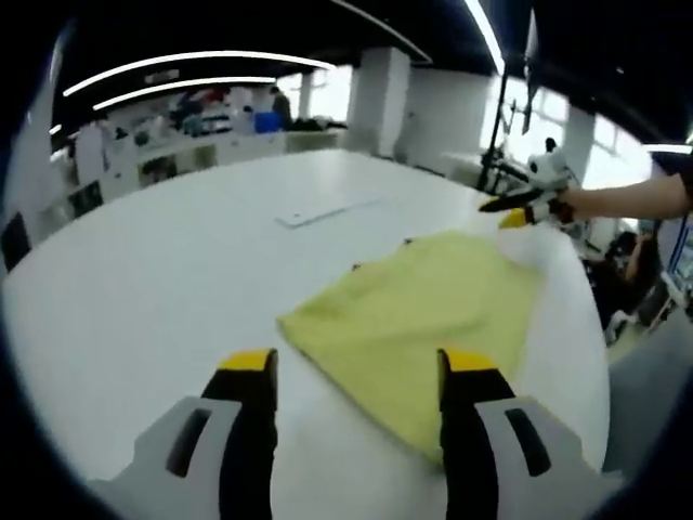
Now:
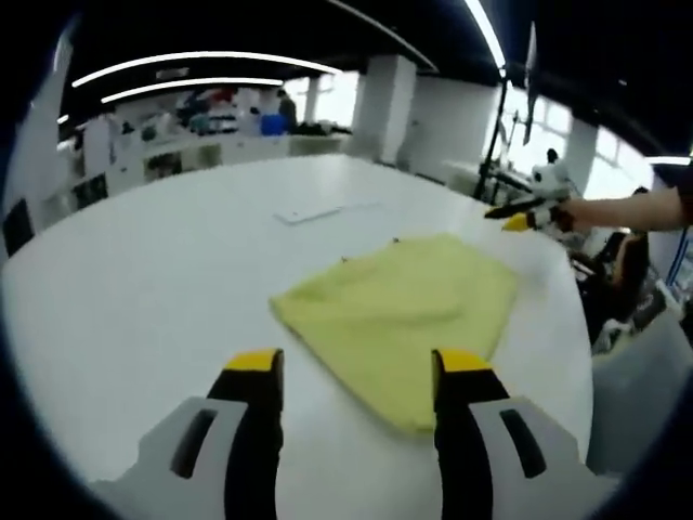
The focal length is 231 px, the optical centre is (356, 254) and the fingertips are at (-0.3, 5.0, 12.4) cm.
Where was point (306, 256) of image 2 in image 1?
[313, 263]
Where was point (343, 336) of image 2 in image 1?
[362, 357]
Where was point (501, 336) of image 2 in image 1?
[523, 346]
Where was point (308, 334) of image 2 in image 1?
[321, 358]
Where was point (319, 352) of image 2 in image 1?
[337, 378]
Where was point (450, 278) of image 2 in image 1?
[468, 283]
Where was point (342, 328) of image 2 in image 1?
[358, 349]
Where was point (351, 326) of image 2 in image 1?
[367, 346]
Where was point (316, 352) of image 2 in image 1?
[333, 378]
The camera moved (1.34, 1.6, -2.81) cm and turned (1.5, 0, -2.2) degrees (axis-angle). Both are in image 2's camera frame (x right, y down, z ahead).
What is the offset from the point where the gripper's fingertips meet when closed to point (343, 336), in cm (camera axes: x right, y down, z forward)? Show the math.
In image 1: (362, 357)
Lens distortion: too large to triangulate
Depth by eye ≈ 20.8 cm
Right of the camera ≈ -1.2 cm
Down from the camera ≈ 7.7 cm
Offset = (right, down, depth) - fingertips = (-1.2, 7.7, 20.8) - (-0.3, 5.0, 12.4) = (-0.9, 2.7, 8.4) cm
Between the fingers? no
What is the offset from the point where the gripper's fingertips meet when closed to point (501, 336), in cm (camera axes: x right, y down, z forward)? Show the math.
In image 1: (523, 346)
Lens distortion: too large to triangulate
Depth by eye ≈ 23.2 cm
Right of the camera ≈ 18.2 cm
Down from the camera ≈ 10.2 cm
Offset = (right, down, depth) - fingertips = (18.2, 10.2, 23.2) - (-0.3, 5.0, 12.4) = (18.5, 5.2, 10.8) cm
Between the fingers? no
